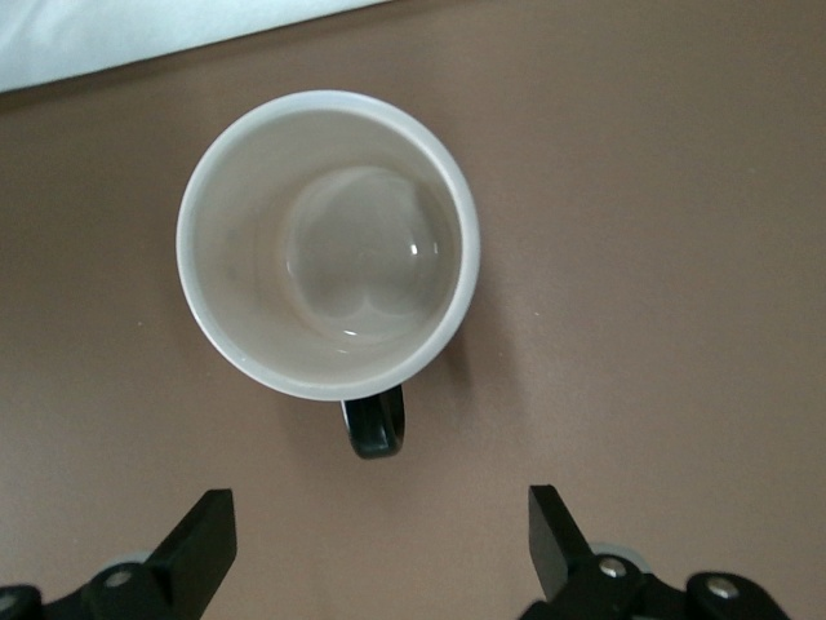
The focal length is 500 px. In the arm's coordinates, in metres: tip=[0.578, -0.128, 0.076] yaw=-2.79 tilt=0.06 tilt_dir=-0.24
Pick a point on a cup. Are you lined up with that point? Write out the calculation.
Cup: pixel (328, 226)
Where the gripper would land: (400, 420)
Gap right in the image ≈ -0.034 m
Gap up in the image ≈ 0.094 m
Image right, in the arm's axes = (cos(yaw), sin(yaw)) = (cos(-2.79), sin(-2.79)) = (-0.939, -0.344)
Image up, in the arm's axes = (-sin(yaw), cos(yaw)) = (0.344, -0.939)
Move = gap right · image right + gap up · image up = -0.034 · (-0.939, -0.344) + 0.094 · (0.344, -0.939) = (0.064, -0.077) m
Target = tip + move = (0.578, -0.128) + (0.064, -0.077) = (0.642, -0.205) m
Length of the move = √(0.064² + (-0.077)²) = 0.100 m
Lined up (within 0.02 m)? 0.100 ≥ 0.02, so no
